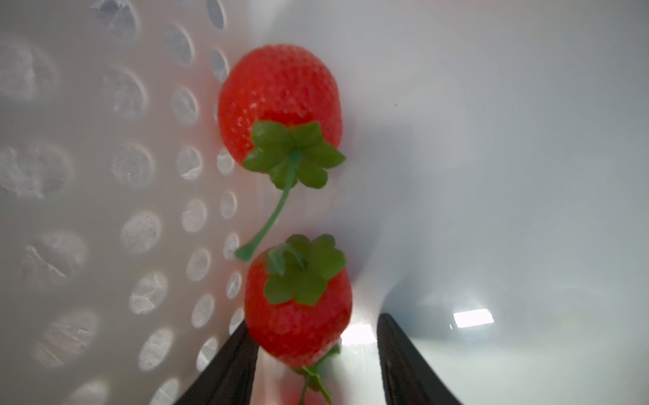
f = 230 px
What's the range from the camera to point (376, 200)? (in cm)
9.1 cm
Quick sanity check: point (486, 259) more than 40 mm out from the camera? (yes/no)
yes
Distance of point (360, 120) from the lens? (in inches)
3.4 in
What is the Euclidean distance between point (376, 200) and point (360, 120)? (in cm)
3.0 cm
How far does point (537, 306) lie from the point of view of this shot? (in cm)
8.2 cm
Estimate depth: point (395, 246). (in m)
0.092 m
